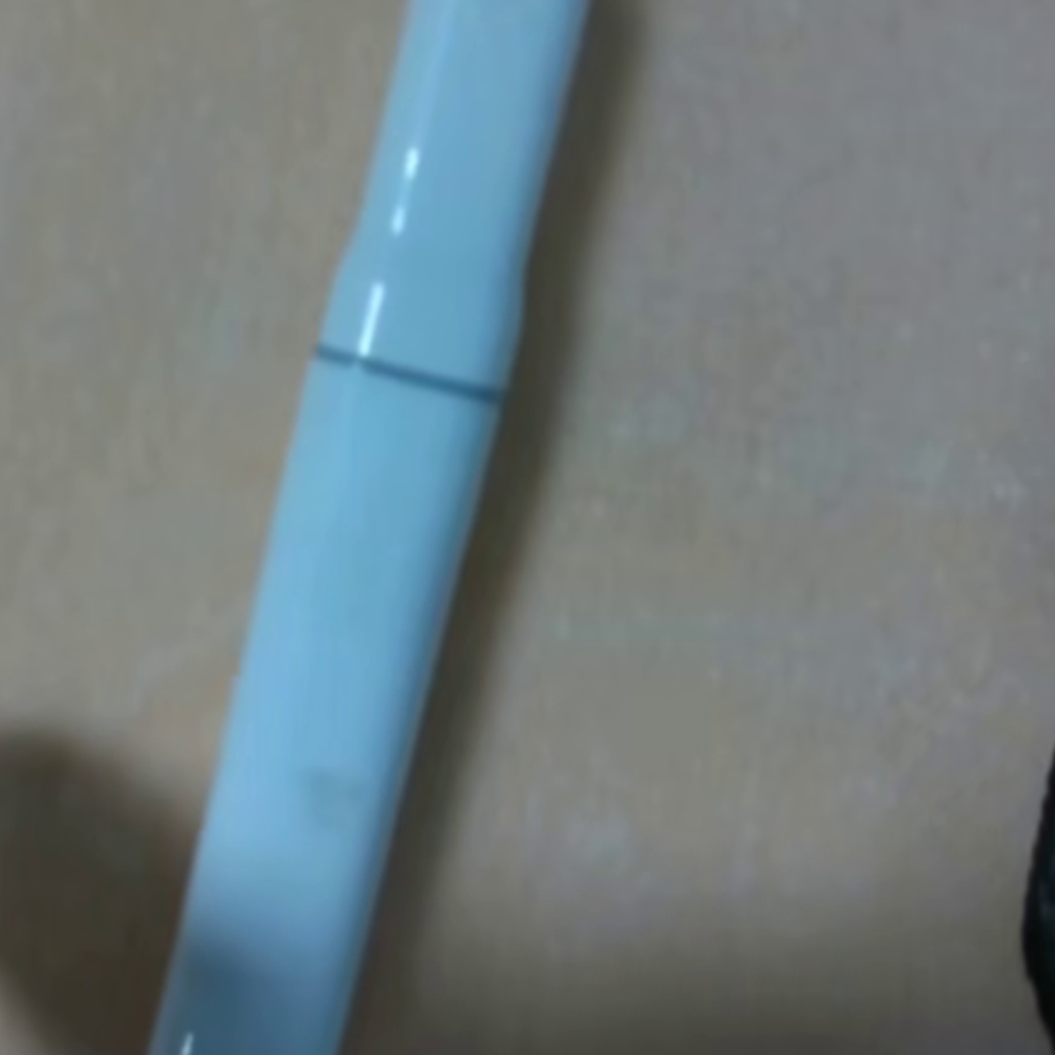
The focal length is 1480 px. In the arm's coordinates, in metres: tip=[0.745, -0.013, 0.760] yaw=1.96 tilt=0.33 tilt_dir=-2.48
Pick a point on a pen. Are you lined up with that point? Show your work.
Pen: at (375, 523)
Where the gripper would land: (454, 831)
Gap right in the picture ≈ -0.005 m
Gap up in the picture ≈ 0.028 m
Picture right, in the arm's axes = (cos(yaw), sin(yaw)) = (cos(1.96), sin(1.96)) = (-0.379, 0.925)
Picture up, in the arm's axes = (-sin(yaw), cos(yaw)) = (-0.925, -0.379)
Move = gap right × picture right + gap up × picture up = -0.005 × (-0.379, 0.925) + 0.028 × (-0.925, -0.379) = (-0.024, -0.015) m
Goal = tip + move = (0.745, -0.013) + (-0.024, -0.015) = (0.721, -0.028) m
Distance to move = √((-0.024)² + (-0.015)²) = 0.028 m
Lined up (within 0.02 m)? 0.028 ≥ 0.02, so no
